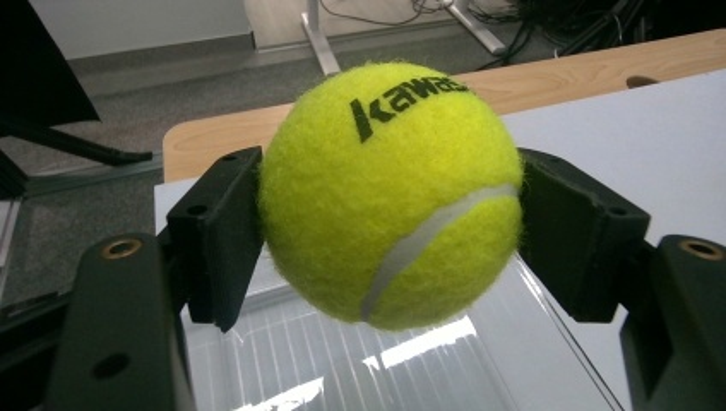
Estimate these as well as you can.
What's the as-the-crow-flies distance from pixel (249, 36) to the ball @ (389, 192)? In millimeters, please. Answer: 1759 millimeters
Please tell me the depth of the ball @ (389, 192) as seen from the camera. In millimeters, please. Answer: 62 millimeters
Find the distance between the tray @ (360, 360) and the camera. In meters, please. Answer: 0.217 meters
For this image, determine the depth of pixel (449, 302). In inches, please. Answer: 2.9 inches
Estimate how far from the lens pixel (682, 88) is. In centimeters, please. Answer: 41.7 centimeters
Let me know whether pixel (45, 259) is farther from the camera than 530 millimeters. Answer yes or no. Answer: yes
